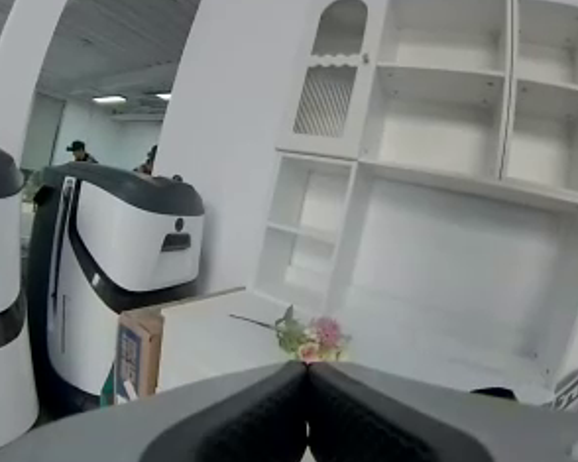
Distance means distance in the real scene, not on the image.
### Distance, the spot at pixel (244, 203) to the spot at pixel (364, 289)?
Roughly 662 mm in a straight line.

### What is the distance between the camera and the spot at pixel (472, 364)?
It's 728 mm away.

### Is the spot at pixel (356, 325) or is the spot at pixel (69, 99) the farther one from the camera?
That would be the spot at pixel (69, 99).

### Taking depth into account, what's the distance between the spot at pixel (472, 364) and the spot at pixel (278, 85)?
Approximately 1343 mm.

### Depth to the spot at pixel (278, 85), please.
1296 mm from the camera.

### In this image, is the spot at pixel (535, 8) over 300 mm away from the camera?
yes

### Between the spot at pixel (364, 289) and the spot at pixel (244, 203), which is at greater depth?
The spot at pixel (244, 203) sits farther back.

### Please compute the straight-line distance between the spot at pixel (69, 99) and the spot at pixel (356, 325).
approx 7079 mm

